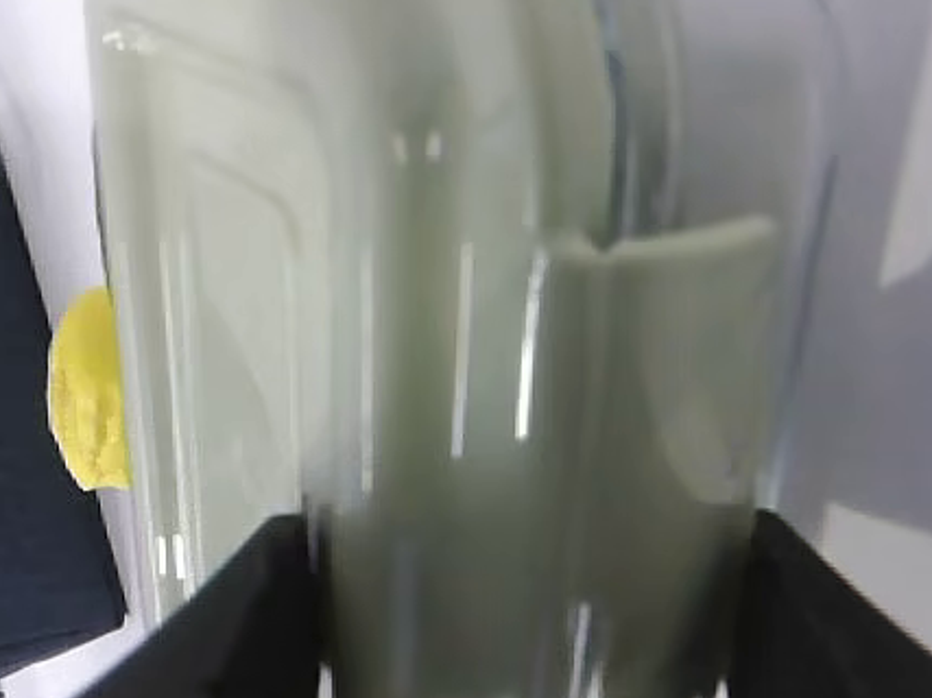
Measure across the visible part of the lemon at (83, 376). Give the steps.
Real size ≈ 5.3 cm
Opposite edges: (76, 297), (93, 488)
Size in the image = √((93 − 76)² + (488 − 297)²) = 192 px
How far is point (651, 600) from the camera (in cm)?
10.0
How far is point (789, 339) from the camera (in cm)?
13.2
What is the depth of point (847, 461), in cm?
12.8
